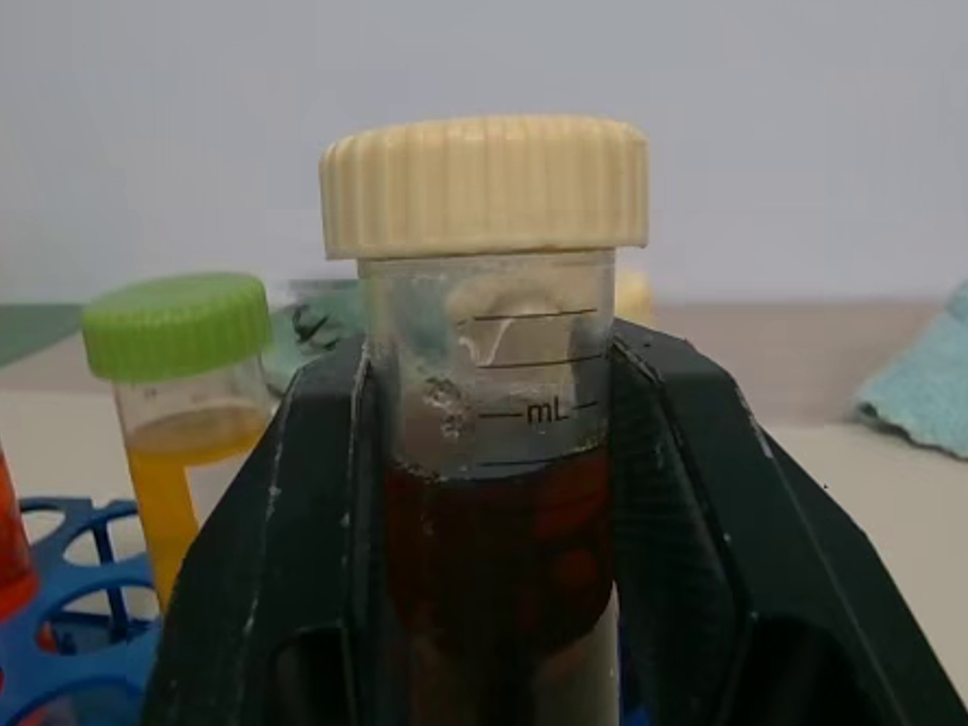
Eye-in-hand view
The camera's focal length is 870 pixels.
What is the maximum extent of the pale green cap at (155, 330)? approx. 3.4 cm
